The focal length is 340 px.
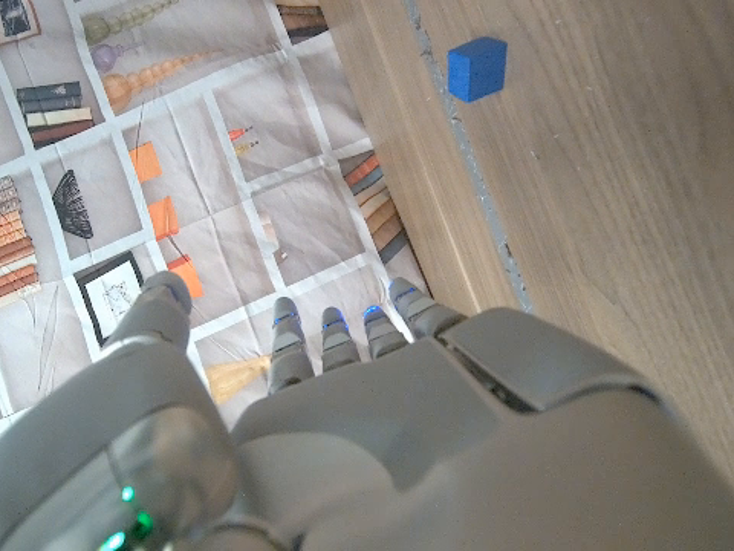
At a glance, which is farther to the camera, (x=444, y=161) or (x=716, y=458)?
(x=444, y=161)

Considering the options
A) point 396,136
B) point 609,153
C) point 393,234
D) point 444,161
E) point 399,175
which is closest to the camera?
point 609,153

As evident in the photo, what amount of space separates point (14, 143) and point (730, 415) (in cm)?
83.8

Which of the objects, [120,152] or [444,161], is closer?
[444,161]

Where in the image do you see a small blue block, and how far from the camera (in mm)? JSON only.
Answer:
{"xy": [476, 69], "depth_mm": 222}

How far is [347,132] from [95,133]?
1.338 ft

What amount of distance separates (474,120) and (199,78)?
0.475 m

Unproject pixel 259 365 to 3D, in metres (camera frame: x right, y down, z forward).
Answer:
(-0.165, 0.124, 0.497)

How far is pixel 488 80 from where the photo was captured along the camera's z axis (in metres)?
0.228

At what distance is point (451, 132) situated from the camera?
31.6 centimetres

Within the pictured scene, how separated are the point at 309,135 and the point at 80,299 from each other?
42.9cm

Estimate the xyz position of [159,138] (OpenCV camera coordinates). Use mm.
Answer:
(-336, -203, 521)

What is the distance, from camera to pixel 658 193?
0.170 metres

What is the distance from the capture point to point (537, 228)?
10.01 inches

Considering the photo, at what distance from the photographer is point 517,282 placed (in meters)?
0.303

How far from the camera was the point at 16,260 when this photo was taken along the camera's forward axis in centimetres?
47.5

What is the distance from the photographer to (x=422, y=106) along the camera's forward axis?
351mm

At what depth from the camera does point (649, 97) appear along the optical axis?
15.9 cm
